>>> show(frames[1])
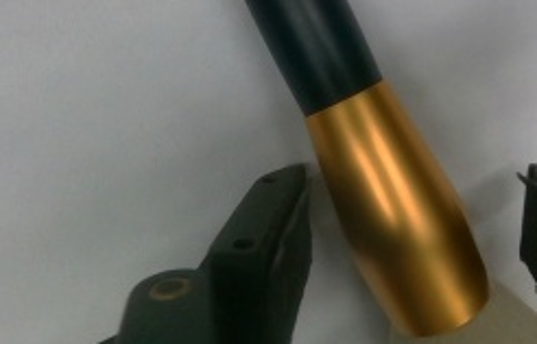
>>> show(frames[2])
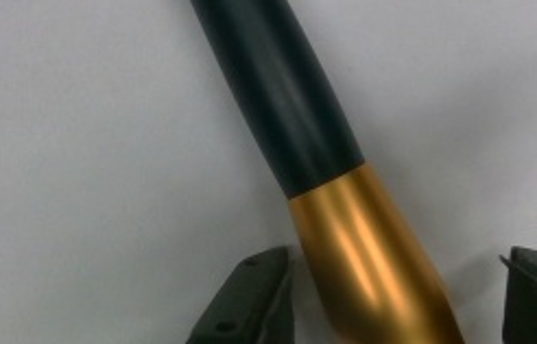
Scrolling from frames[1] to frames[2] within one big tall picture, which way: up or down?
up
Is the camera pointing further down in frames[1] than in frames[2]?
yes
